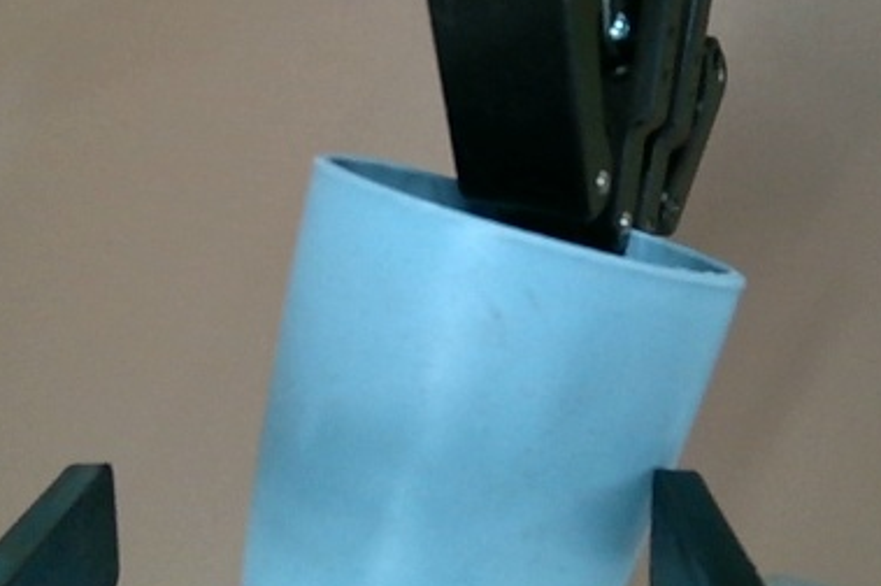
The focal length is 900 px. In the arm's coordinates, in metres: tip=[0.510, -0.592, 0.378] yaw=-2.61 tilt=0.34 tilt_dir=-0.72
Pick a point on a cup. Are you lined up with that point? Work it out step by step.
Cup: pixel (484, 391)
Spot straight below the gripper: (380, 522)
Offset right in the picture ≈ 0.022 m
Offset up in the picture ≈ 0.023 m
Picture right, in the arm's axes = (cos(yaw), sin(yaw)) = (cos(-2.61), sin(-2.61)) = (-0.862, -0.507)
Picture up, in the arm's axes = (-sin(yaw), cos(yaw)) = (0.507, -0.862)
Move = offset right · picture right + offset up · picture up = 0.022 · (-0.862, -0.507) + 0.023 · (0.507, -0.862) = (-0.007, -0.031) m
Goal = tip + move = (0.510, -0.592) + (-0.007, -0.031) = (0.503, -0.623) m
Distance to move = √((-0.007)² + (-0.031)²) = 0.032 m
Lined up (within 0.02 m)? 0.032 ≥ 0.02, so no
